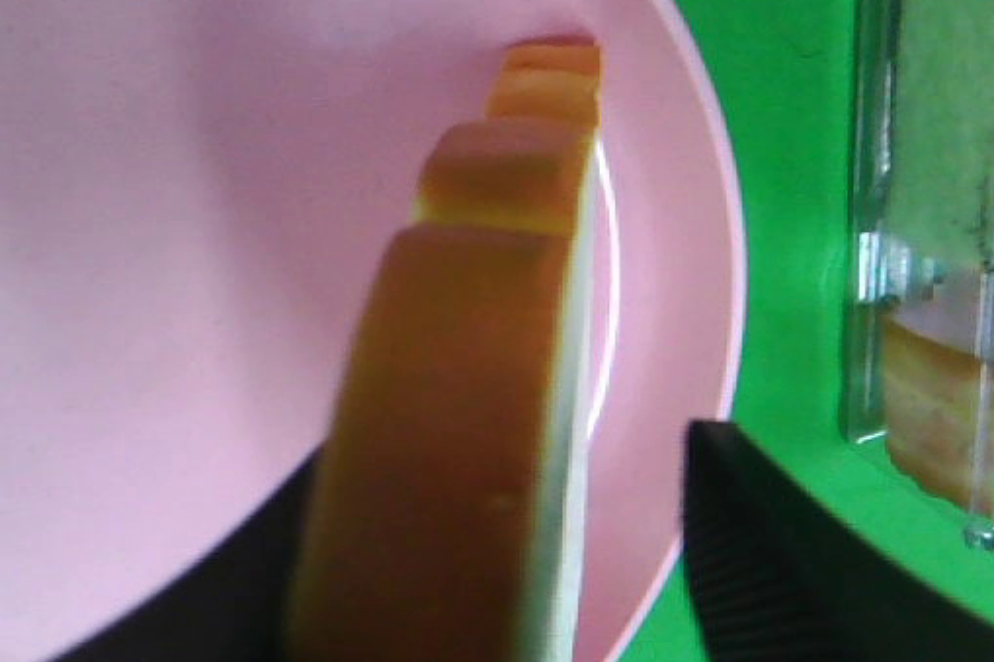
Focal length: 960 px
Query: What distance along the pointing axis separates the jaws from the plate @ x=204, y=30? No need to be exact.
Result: 58 mm in the pointing direction.
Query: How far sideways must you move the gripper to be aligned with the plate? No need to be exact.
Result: From here, 52 mm left.
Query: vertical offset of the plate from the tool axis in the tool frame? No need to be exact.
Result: Target offset 49 mm up.
